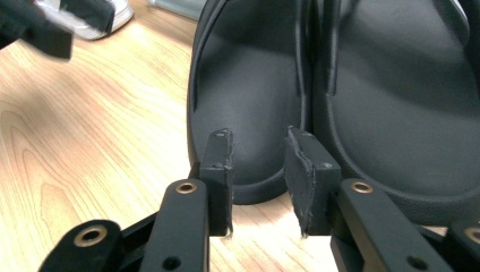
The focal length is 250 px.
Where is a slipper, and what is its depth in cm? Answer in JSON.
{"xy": [249, 84], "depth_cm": 18.1}
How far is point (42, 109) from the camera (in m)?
0.270
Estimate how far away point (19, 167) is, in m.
0.227
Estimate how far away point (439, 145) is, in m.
0.118
